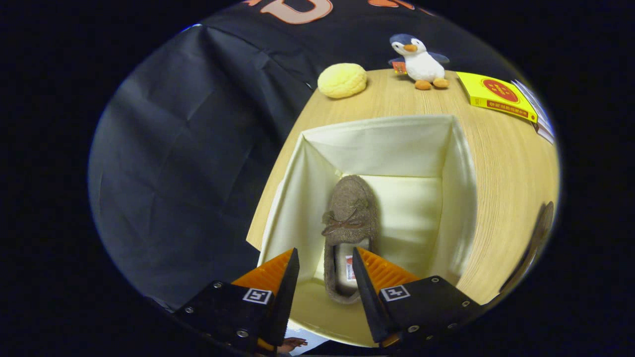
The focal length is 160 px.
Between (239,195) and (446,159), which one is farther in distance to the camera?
(239,195)

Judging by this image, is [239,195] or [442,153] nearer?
[442,153]

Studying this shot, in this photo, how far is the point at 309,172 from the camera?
0.24m

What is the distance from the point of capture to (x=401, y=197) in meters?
0.26

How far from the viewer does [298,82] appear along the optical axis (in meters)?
0.78

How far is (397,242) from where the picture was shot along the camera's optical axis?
0.24m

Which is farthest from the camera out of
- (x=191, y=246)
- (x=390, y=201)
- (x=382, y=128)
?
(x=191, y=246)

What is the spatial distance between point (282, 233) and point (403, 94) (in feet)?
1.59

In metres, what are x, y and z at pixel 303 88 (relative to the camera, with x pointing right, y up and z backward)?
(-0.116, 0.679, -0.823)

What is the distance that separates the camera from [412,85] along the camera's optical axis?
1.116 ft

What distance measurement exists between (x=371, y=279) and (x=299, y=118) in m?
0.60

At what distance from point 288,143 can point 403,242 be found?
0.45 meters

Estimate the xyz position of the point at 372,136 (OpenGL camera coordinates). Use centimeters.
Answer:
(6.0, 6.7, -17.9)

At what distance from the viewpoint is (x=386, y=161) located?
9.18 inches

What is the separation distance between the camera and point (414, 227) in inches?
9.16

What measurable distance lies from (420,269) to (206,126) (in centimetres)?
91.0

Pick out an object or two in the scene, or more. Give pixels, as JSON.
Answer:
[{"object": "storage box", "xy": [459, 163]}]

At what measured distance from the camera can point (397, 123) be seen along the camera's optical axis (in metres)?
0.15
